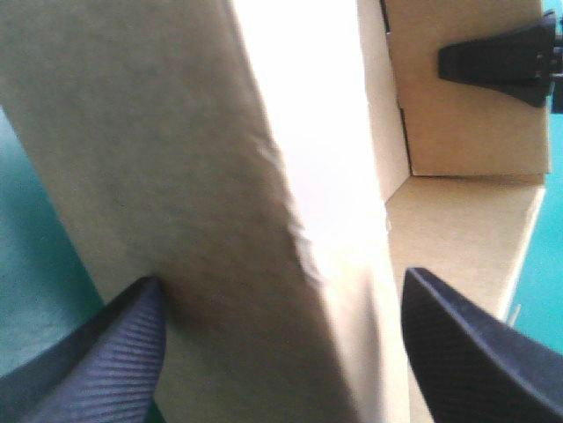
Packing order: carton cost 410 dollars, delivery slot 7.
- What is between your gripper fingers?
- A tan, cardboard-like piece is between the fingers, though it's not clear whether they are gripping it.
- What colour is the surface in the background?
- The background surface is teal or blue-green.
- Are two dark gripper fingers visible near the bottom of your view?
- Yes, a dark finger shows at each bottom corner.
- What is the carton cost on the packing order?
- 410 dollars
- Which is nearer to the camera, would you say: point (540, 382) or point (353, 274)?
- point (540, 382)
